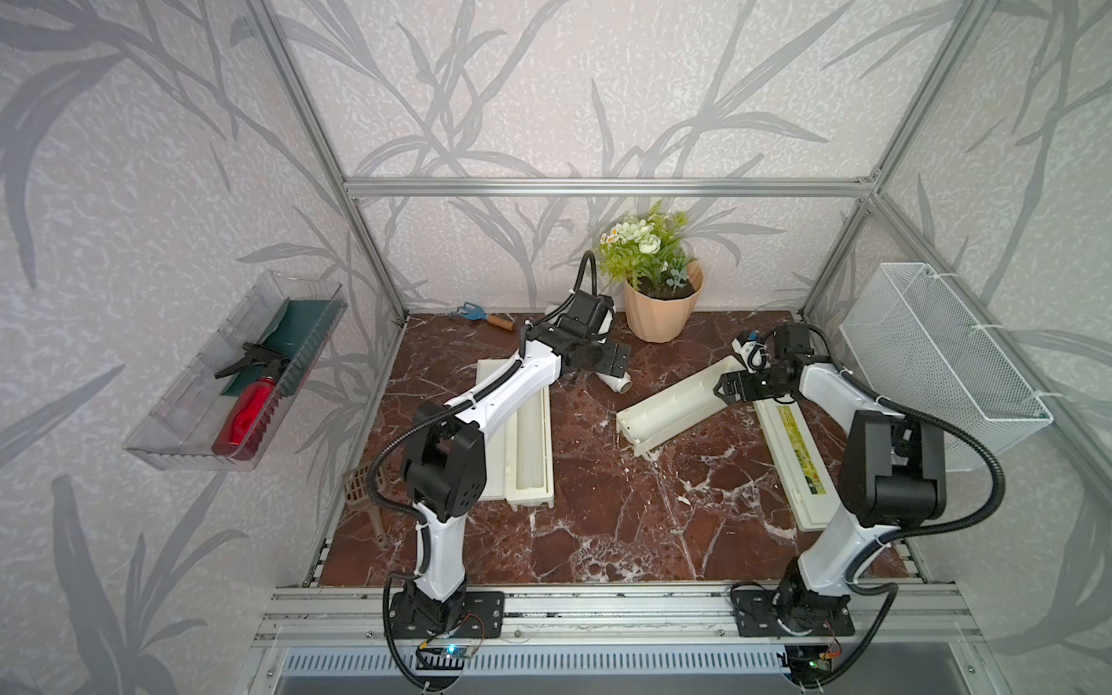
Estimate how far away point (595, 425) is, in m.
0.996
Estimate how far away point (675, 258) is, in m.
1.089
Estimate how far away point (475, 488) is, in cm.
52.9
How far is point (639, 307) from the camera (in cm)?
104.8
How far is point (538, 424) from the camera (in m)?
0.920
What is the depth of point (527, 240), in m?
1.096
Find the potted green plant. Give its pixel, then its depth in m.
(645, 252), 0.941 m
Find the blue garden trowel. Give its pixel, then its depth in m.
(467, 311), 1.238 m
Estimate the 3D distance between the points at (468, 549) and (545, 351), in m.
0.468
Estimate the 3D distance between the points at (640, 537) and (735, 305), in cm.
74.0
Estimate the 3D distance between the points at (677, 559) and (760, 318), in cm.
71.5
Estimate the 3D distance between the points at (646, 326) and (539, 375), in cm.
55.1
